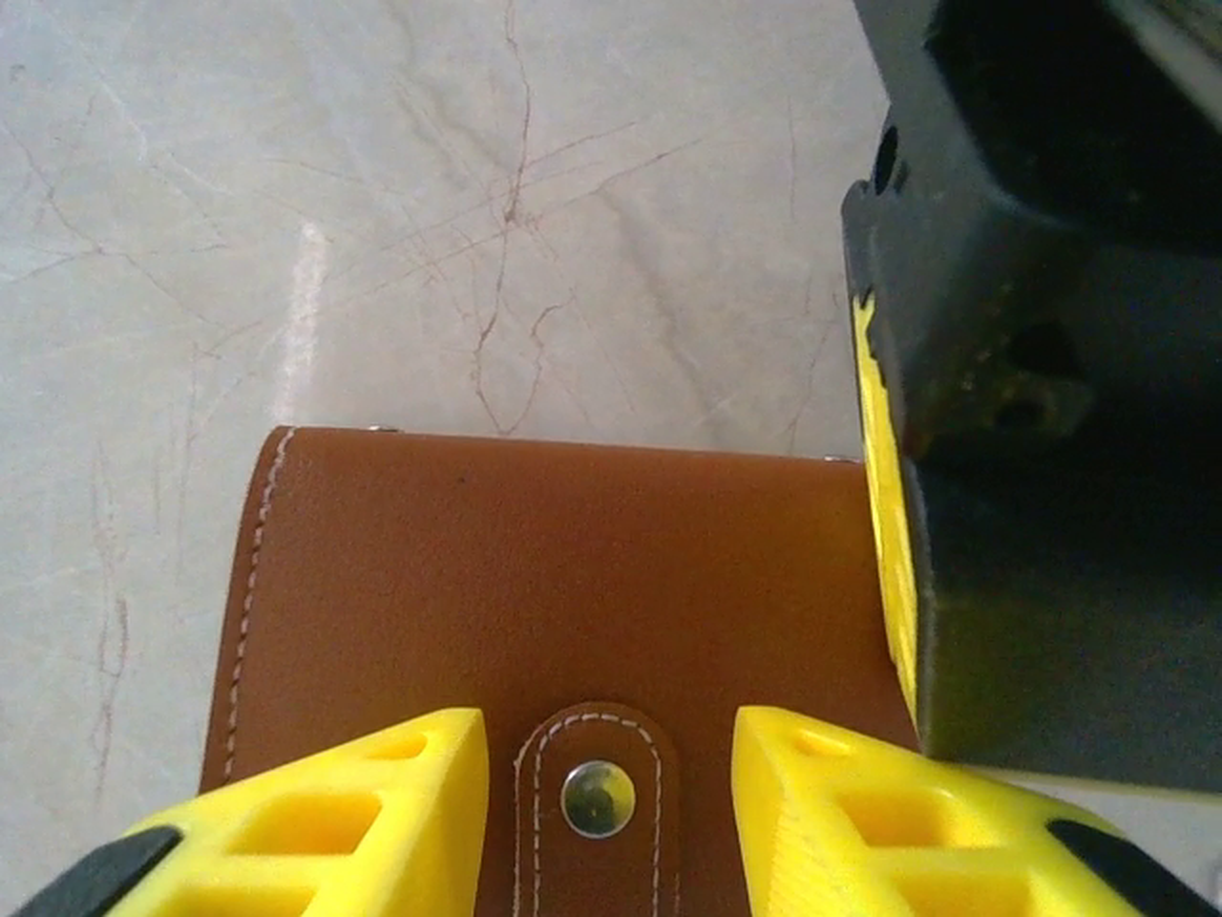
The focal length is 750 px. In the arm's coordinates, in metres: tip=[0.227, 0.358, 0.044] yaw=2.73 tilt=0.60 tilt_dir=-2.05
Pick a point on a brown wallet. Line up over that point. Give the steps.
Brown wallet: pixel (600, 597)
Where the gripper would land: (614, 744)
Offset right in the image ≈ -0.001 m
Offset up in the image ≈ 0.018 m
Image right, in the arm's axes = (cos(yaw), sin(yaw)) = (cos(2.73), sin(2.73)) = (-0.916, 0.400)
Image up, in the arm's axes = (-sin(yaw), cos(yaw)) = (-0.400, -0.916)
Move = offset right * image right + offset up * image up = -0.001 * (-0.916, 0.400) + 0.018 * (-0.400, -0.916) = (-0.006, -0.017) m
Goal = tip + move = (0.227, 0.358) + (-0.006, -0.017) = (0.221, 0.341) m
Distance to move = sqrt((-0.006)^2 + (-0.017)^2) = 0.018 m
Already lined up (within 0.02 m)? 0.018 < 0.02, so yes
